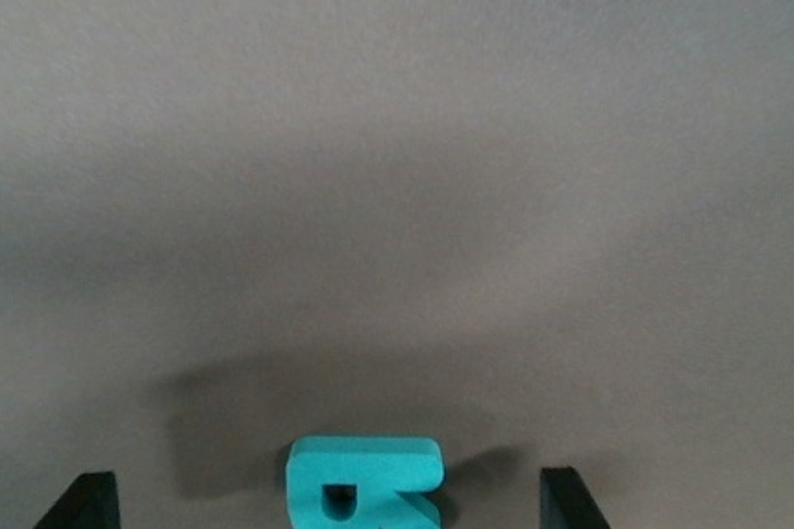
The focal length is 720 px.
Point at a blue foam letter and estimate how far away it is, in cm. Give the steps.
Pixel: (380, 474)
Opposite edges: (287, 493), (420, 496)
Size in the image = sqrt((420 - 287)**2 + (496 - 493)**2) = 133 px
Physical size ~ 3.0 cm
Distance from the camera = focal length * physical size / size in the image = 720 * 3.0 / 133 = 16.2 cm
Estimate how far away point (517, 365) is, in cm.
15.6
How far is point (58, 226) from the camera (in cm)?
15.3
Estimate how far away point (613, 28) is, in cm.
13.9
